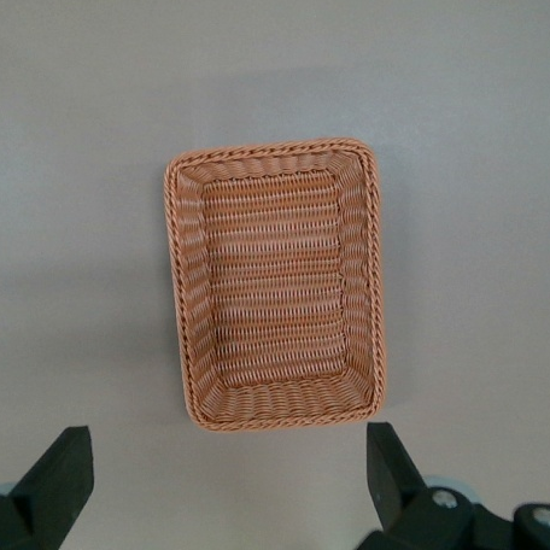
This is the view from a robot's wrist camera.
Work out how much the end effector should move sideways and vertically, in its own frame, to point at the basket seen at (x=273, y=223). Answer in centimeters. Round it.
Move 3 centimeters to the right and 6 centimeters up.
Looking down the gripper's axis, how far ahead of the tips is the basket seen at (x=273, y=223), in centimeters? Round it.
Still 44 centimeters.
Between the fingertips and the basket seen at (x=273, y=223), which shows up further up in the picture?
In the picture, the basket seen at (x=273, y=223) appears further up.
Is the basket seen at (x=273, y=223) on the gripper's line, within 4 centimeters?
no
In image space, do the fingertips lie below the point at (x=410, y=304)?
Yes.
